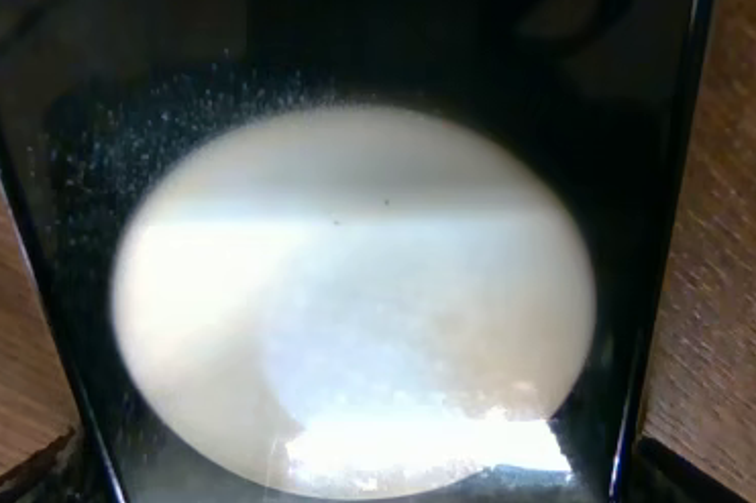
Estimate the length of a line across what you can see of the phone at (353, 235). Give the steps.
Actual span: about 7.6 cm
Edge pixels: (21, 240), (669, 232)
Span in the image = sqrt((669 - 21)^2 + (240 - 232)^2) = 648 px
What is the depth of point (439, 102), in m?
0.069
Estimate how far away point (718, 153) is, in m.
0.081
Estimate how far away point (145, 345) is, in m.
0.080
